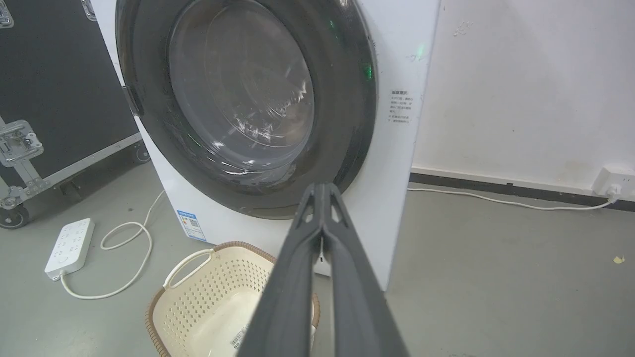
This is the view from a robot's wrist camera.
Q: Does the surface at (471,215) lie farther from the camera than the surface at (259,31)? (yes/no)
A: yes
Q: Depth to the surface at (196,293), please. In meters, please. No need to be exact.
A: approx. 0.54 m
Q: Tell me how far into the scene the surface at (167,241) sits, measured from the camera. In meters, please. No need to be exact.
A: approx. 0.79 m
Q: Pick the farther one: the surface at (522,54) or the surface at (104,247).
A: the surface at (104,247)
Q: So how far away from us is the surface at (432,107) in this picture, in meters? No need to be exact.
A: approx. 0.82 m
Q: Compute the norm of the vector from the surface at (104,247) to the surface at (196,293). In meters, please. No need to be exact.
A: approx. 0.49 m
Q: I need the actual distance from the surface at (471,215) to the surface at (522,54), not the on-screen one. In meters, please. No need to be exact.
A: approx. 0.51 m
